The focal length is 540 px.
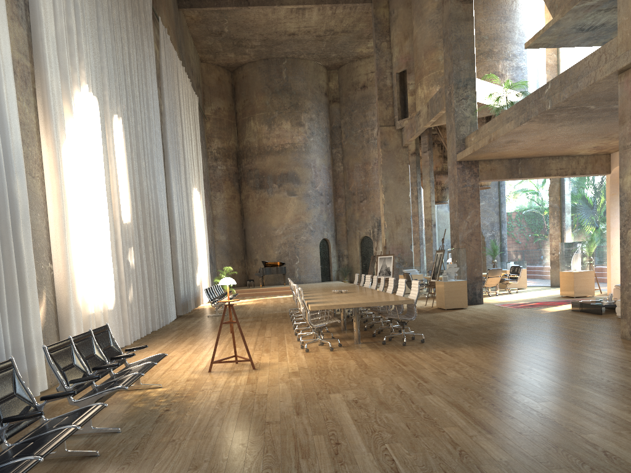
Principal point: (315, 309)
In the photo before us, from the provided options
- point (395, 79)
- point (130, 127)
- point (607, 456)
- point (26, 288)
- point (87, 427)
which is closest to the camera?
point (607, 456)

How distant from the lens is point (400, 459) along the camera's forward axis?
3.82 metres

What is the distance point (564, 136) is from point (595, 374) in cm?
786

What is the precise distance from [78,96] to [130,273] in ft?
11.3

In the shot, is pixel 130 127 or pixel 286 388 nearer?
pixel 286 388

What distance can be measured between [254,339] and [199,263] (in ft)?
34.2

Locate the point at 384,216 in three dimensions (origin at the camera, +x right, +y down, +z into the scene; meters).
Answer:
(2.70, -3.67, 21.31)

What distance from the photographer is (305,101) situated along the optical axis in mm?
27259

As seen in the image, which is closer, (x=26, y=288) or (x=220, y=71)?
(x=26, y=288)

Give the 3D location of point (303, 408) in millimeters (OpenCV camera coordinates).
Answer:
(-118, 970, 5337)

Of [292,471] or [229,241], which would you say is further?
[229,241]

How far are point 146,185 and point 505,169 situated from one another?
924cm

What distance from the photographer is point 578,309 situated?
11.8 m

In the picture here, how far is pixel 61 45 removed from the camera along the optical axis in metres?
7.76

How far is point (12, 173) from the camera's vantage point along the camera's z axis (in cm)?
598

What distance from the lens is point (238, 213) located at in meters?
28.6

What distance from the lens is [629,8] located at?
7511 millimetres

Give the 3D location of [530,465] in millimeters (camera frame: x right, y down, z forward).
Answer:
(1427, 1031, 3587)

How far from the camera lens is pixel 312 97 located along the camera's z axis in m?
27.5

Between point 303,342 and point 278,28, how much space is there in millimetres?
18927

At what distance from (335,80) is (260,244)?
9.78m

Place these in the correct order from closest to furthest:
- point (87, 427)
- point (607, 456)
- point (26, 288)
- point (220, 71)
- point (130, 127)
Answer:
1. point (607, 456)
2. point (87, 427)
3. point (26, 288)
4. point (130, 127)
5. point (220, 71)

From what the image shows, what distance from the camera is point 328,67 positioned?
2850 centimetres
